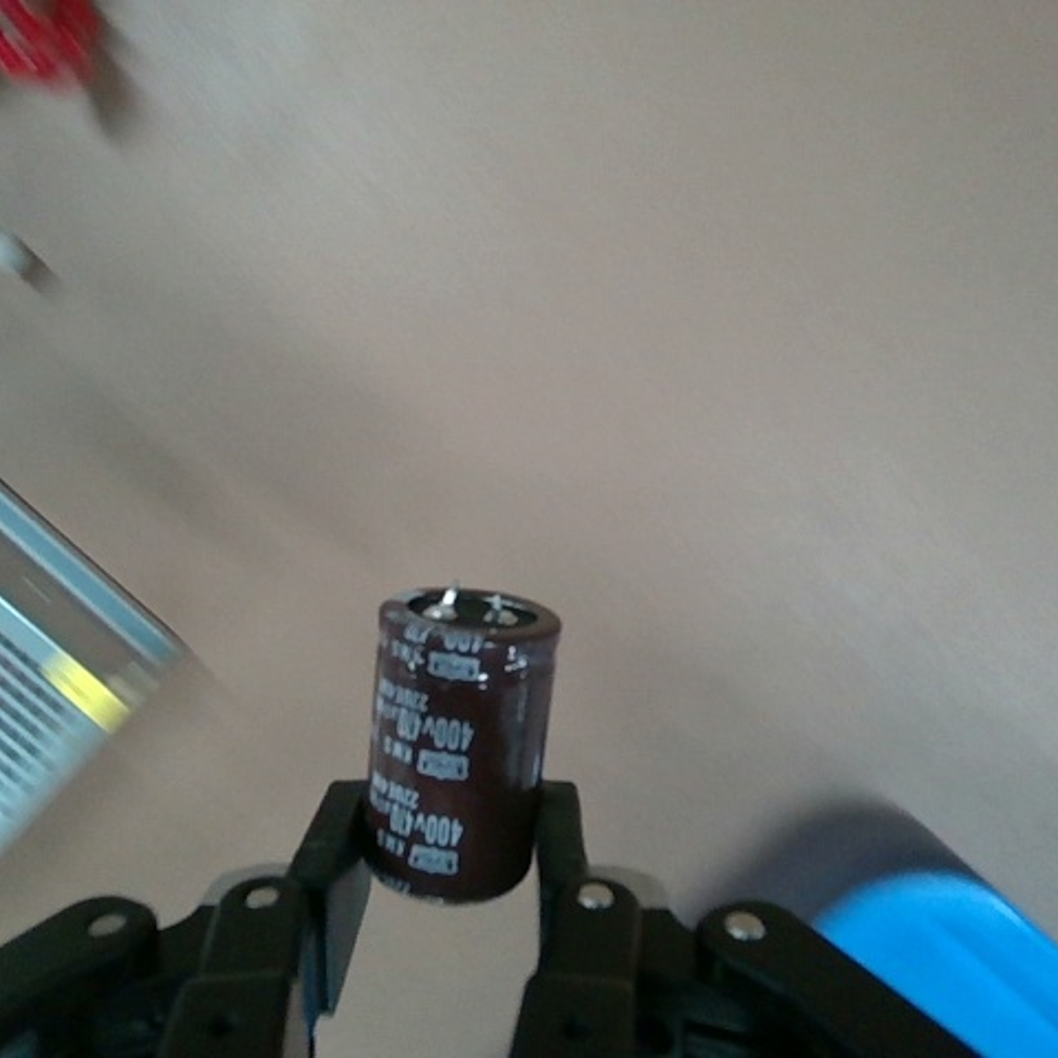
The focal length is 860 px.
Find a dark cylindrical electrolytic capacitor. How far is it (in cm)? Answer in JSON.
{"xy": [463, 682], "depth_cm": 13.0}
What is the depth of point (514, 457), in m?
0.265
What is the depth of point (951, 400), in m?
0.258
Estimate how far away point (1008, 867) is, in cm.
29.1
